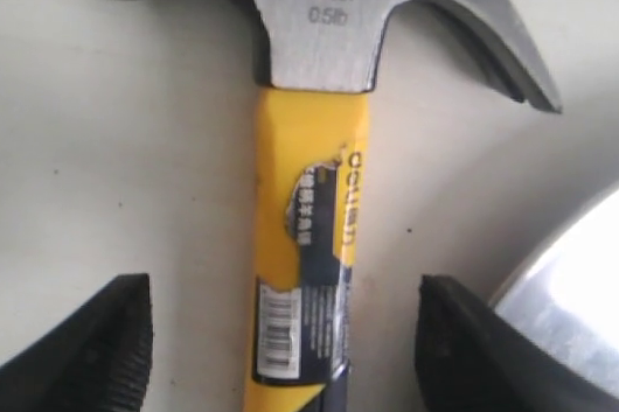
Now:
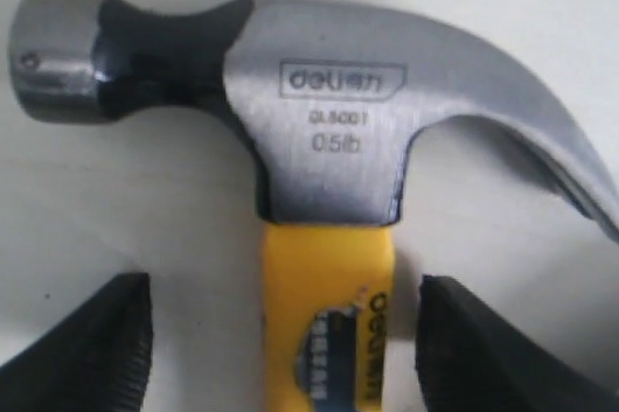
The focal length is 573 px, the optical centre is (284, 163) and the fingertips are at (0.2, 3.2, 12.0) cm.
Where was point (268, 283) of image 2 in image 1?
[264, 141]
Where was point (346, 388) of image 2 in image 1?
[327, 234]
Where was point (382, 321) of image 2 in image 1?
[357, 177]
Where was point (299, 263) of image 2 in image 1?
[292, 123]
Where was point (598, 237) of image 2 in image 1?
[525, 120]
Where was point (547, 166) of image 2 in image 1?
[485, 47]
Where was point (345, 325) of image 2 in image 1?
[328, 178]
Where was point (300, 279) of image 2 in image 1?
[292, 137]
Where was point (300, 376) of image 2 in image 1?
[289, 224]
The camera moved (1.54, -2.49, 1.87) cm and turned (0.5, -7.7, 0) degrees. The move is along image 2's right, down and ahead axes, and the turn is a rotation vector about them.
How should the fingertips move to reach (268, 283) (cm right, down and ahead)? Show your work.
Same point in image 1: (264, 141)
Lens distortion: small
Without the rotation = (264, 141) rotated by (-0.5, 7.7, 0) degrees = (341, 146)
Shift in y = 146 - 283 = -137 px
Pixels from centre = 146 - 163 = -17 px
Depth = (focal length * move down - pixels from centre * move ahead) / shift = (573 * (-2.49) - (-17) * 1.87) / (-137) = (-1426.77 - (-31.79)) / (-137) = -1394.98 / (-137) = 10.2 cm
Right of the camera = (x - centre x) * depth / focal length = (268 - 284) * 10.2 / 573 = -0.3 cm
Down from the camera = (y - centre y) * depth / focal length = (283 - 163) * 10.2 / 573 = 2.1 cm
Offset = (right, down, depth) - fingertips = (-0.3, 2.1, 10.2) - (0.2, 3.2, 12.0) = (-0.5, -1.1, -1.8) cm
Would the fingertips close on that exact spot? maybe
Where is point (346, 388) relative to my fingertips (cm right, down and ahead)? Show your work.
Same point in image 1: (327, 234)
Lens distortion: small
Without the rotation = (327, 234) rotated by (-0.5, 7.7, 0) degrees = (406, 241)
Shift in y = 241 - 388 = -147 px
Pixels from centre = 241 - 163 = 78 px
Depth = (focal length * move down - pixels from centre * move ahead) / shift = (573 * (-2.49) - 78 * 1.87) / (-147) = (-1426.77 - 145.86) / (-147) = -1572.63 / (-147) = 10.7 cm
Right of the camera = (x - centre x) * depth / focal length = (346 - 284) * 10.7 / 573 = 1.2 cm
Down from the camera = (y - centre y) * depth / focal length = (388 - 163) * 10.7 / 573 = 4.2 cm
Offset = (right, down, depth) - fingertips = (1.2, 4.2, 10.7) - (0.2, 3.2, 12.0) = (1.0, 1.0, -1.3) cm
Would the fingertips close on that exact spot? yes
